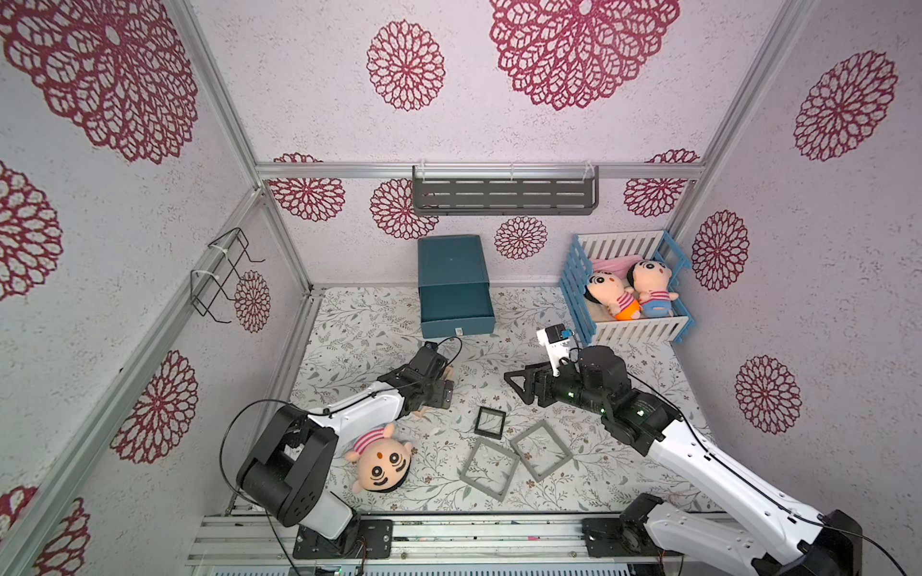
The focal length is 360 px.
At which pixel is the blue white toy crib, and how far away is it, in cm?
(617, 286), 103.8 cm
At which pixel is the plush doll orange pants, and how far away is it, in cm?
(605, 289), 104.9 cm
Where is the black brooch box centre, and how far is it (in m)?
(490, 422), 0.930 m
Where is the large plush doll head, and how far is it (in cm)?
(383, 466), 76.7 cm
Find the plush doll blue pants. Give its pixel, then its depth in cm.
(650, 278), 104.5 cm
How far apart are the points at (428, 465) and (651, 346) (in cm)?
74.5
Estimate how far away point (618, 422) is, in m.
0.544
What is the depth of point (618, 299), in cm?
104.3
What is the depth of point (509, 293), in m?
1.224
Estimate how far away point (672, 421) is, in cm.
52.0
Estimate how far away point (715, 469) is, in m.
0.465
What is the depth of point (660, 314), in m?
1.040
